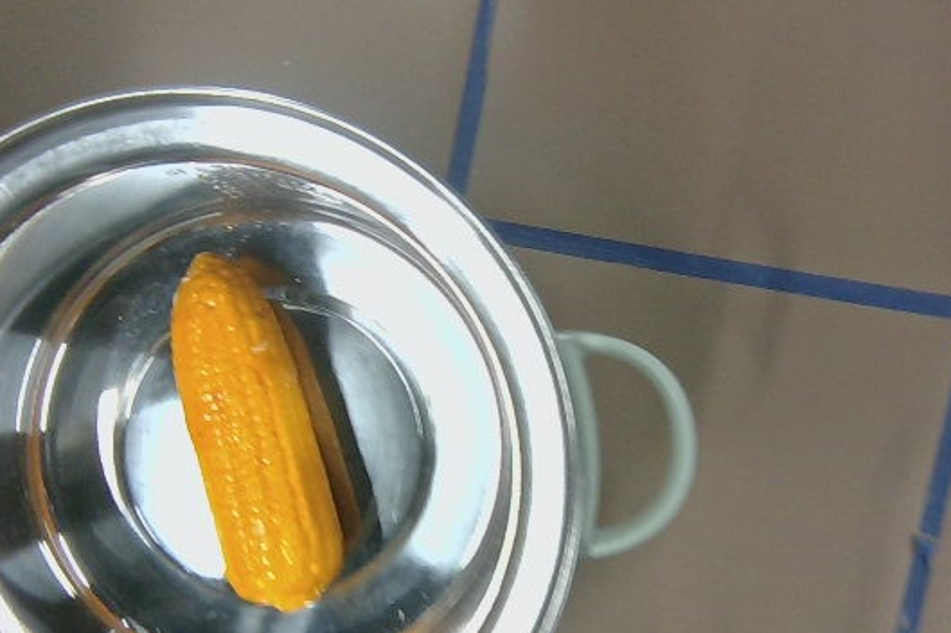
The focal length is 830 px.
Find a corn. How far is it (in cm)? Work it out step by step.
Position in the image: (254, 436)
Endpoints: (206, 255), (298, 608)
Span in the image = √((298 − 206)² + (608 − 255)²) = 365 px
Physical span ≈ 13.5 cm
Distance = focal length × physical span ÷ span in the image = 830 × 13.5 ÷ 365 = 30.7 cm
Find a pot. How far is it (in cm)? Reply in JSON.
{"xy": [531, 432], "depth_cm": 25.4}
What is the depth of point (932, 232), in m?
0.366
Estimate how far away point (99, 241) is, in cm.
29.8
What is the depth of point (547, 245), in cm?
37.3
